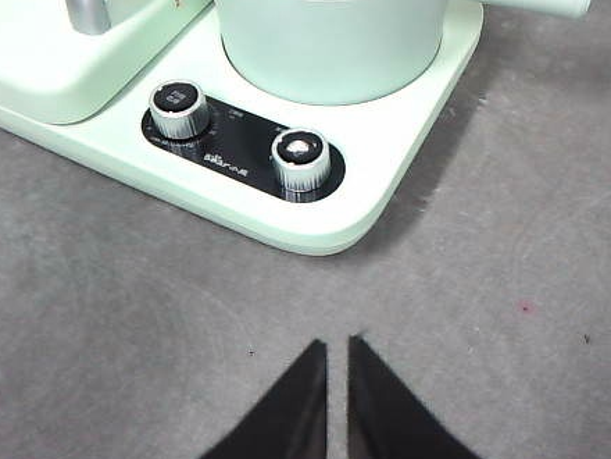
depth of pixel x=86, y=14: 38.2 cm
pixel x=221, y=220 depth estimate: 37.7 cm
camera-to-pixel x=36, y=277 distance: 40.1 cm
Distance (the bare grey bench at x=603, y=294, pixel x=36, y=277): 34.9 cm
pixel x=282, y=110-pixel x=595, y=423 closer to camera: pixel x=595, y=423
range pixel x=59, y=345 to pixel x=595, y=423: 30.3 cm
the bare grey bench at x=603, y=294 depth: 37.6 cm
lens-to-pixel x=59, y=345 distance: 37.4 cm
